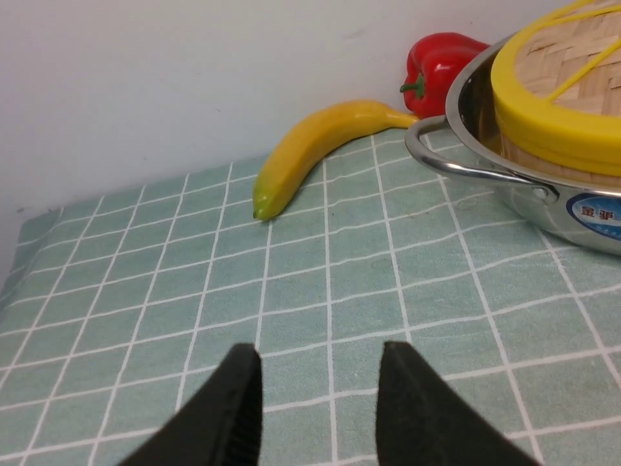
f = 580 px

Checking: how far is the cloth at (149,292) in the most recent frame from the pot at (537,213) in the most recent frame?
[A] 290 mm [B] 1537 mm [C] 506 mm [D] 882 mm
[A] 290 mm

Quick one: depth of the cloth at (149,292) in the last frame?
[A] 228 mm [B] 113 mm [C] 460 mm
[C] 460 mm

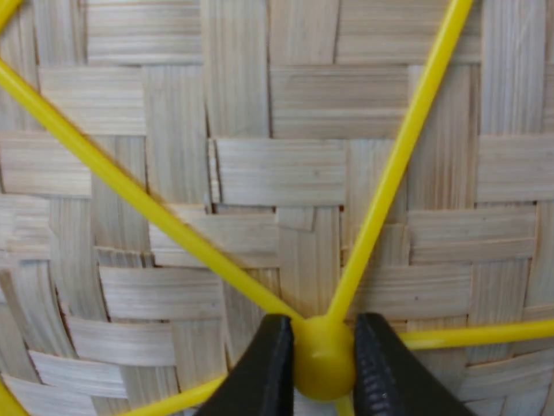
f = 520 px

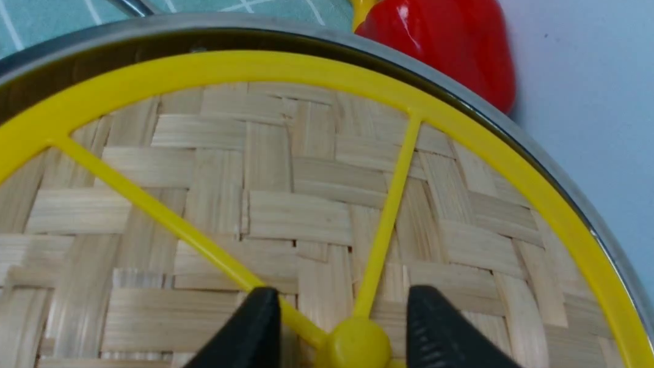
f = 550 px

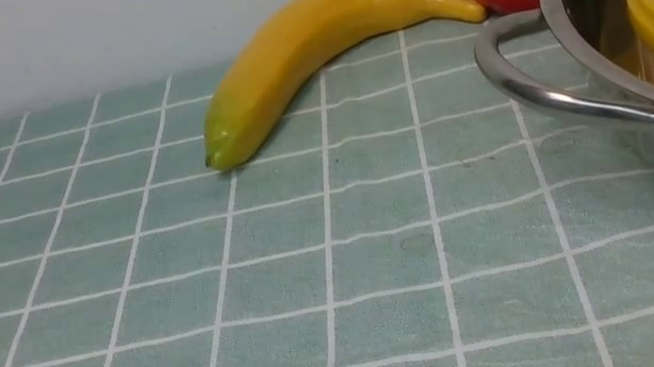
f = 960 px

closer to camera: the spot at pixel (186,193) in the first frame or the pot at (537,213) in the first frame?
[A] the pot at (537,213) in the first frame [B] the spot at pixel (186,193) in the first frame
[A] the pot at (537,213) in the first frame

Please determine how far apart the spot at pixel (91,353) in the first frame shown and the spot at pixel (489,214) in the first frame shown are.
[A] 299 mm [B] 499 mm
[A] 299 mm

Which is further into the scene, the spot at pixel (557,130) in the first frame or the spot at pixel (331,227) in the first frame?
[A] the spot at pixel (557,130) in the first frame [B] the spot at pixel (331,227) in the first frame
[B] the spot at pixel (331,227) in the first frame

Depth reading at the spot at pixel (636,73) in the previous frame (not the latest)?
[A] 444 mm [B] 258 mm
[B] 258 mm

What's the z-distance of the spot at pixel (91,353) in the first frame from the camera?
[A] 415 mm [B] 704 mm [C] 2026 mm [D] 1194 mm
[A] 415 mm

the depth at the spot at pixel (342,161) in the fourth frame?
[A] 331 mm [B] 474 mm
[B] 474 mm

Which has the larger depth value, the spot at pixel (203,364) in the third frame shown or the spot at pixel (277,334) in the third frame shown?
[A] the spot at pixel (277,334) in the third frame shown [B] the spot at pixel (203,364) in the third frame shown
[A] the spot at pixel (277,334) in the third frame shown

